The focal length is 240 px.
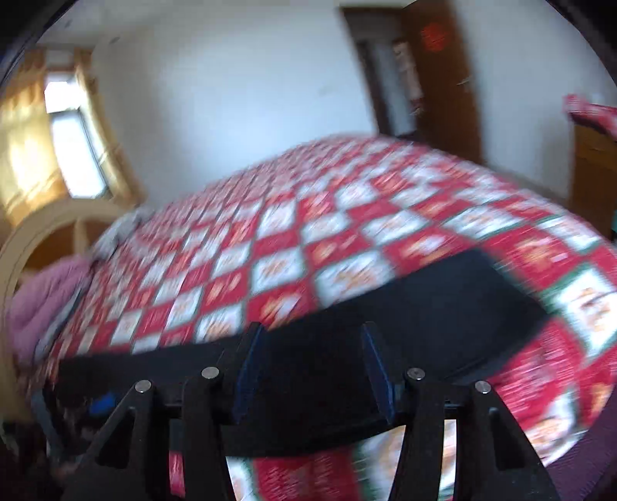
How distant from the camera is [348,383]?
147 millimetres

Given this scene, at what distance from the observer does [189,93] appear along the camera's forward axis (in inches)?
64.61

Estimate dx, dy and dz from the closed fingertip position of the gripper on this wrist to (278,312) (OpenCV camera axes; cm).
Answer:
(-3.9, 1.8, 13.9)

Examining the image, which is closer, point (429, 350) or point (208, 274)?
point (429, 350)

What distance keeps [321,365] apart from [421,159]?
2.188ft

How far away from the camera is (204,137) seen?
1.940 m

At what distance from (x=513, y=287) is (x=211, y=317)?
1.158 feet

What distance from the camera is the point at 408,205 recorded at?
375 millimetres

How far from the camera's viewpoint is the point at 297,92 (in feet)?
6.102

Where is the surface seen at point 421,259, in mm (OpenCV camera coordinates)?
(120, -6, 238)

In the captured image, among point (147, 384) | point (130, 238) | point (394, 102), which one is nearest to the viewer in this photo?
point (147, 384)

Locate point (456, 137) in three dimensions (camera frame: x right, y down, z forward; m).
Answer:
(1.527, -1.351, 1.885)

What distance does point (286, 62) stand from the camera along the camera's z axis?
5.437 feet

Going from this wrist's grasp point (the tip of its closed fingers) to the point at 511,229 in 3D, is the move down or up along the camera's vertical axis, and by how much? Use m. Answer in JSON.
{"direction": "up", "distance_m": 0.077}

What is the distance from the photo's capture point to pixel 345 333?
0.175 m

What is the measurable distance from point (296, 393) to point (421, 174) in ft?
1.778

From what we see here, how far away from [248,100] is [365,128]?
1.232 m

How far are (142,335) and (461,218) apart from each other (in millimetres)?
539

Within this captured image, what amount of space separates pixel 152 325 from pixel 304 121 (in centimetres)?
229.3

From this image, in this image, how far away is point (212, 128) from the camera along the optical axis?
75.16 inches

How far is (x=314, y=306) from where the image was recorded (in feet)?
0.821

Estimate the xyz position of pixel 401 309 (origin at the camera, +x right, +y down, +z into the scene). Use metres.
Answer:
(0.068, 0.033, 0.167)

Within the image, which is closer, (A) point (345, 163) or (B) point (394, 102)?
(A) point (345, 163)

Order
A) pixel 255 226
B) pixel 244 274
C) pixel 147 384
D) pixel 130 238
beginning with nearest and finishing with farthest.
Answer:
pixel 147 384, pixel 244 274, pixel 255 226, pixel 130 238

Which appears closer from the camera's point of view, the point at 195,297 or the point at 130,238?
the point at 195,297

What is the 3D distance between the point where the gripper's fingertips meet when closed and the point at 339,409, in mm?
61

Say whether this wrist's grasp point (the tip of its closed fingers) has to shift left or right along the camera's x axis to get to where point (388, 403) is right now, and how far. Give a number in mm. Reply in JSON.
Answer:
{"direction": "right", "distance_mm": 25}
